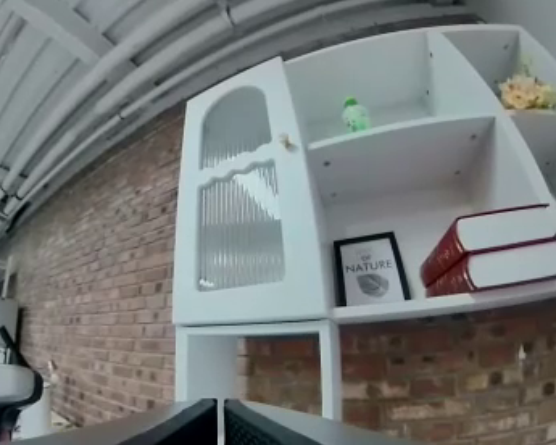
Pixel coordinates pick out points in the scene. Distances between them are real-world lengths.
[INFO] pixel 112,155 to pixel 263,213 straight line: 1.55m
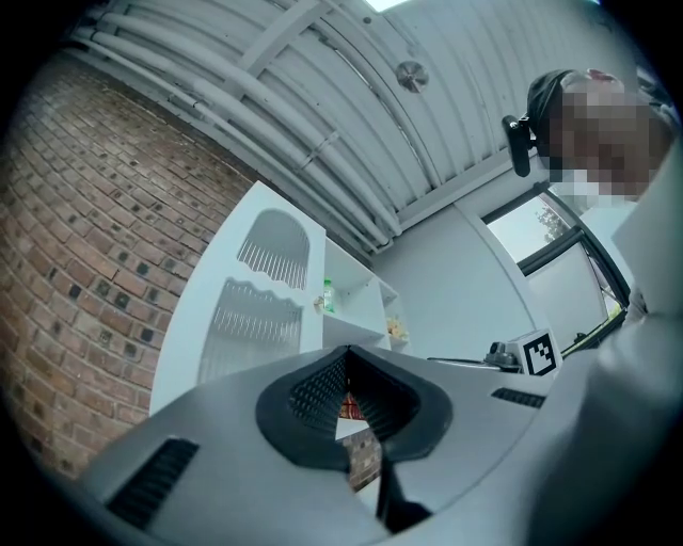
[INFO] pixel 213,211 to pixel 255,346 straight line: 0.68m
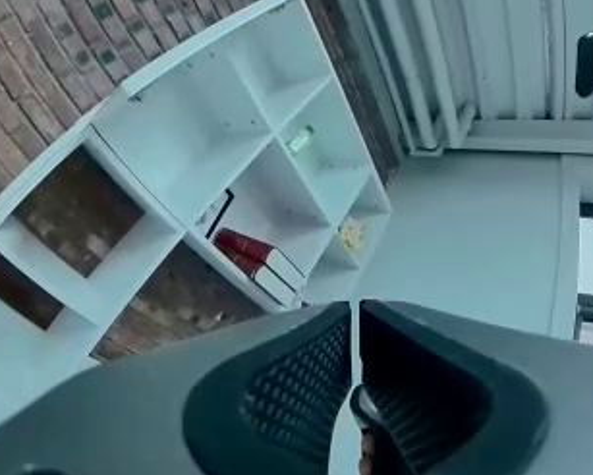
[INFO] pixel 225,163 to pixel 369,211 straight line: 0.80m
